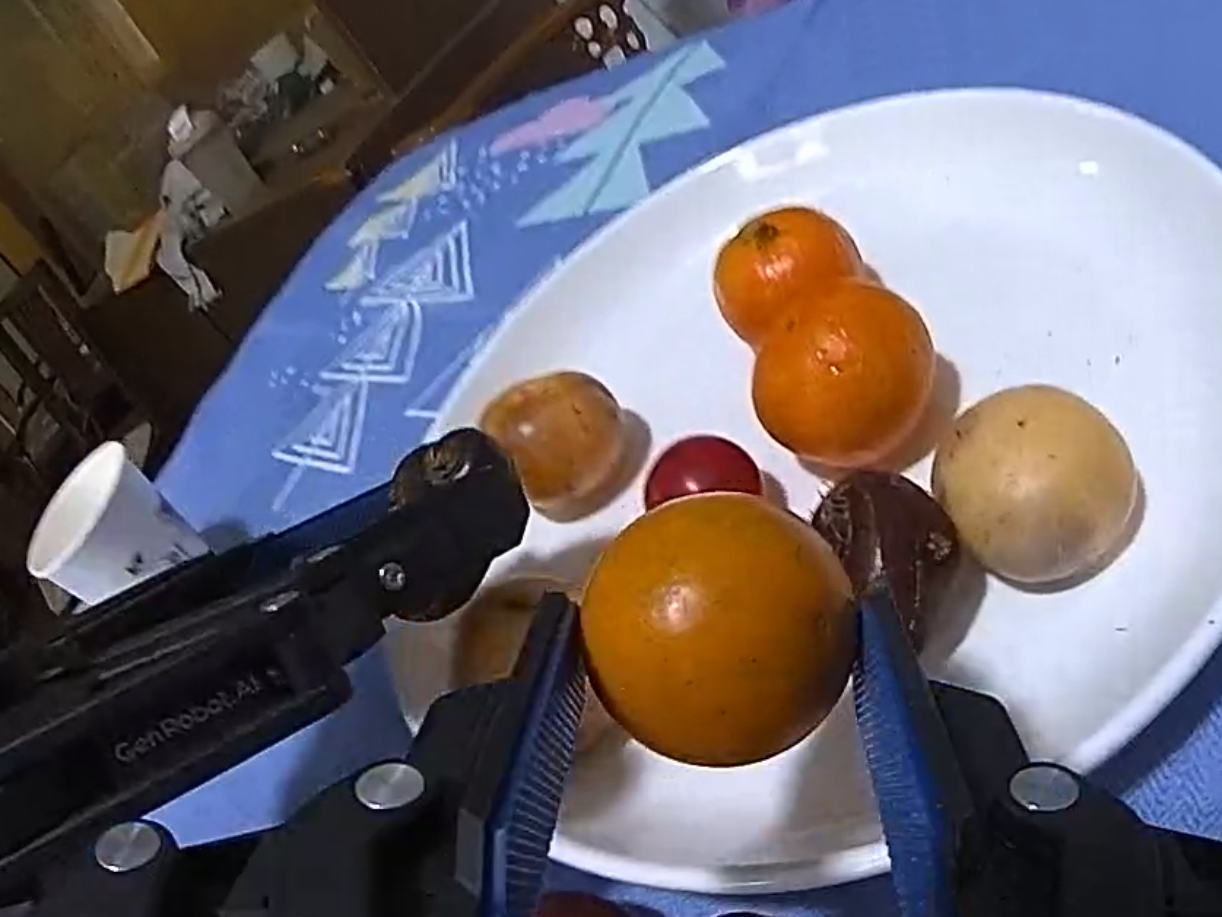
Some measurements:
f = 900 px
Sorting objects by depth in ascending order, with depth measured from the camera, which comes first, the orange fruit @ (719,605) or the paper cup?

the orange fruit

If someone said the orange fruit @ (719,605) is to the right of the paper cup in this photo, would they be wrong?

no

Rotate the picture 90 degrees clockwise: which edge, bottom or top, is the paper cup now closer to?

top

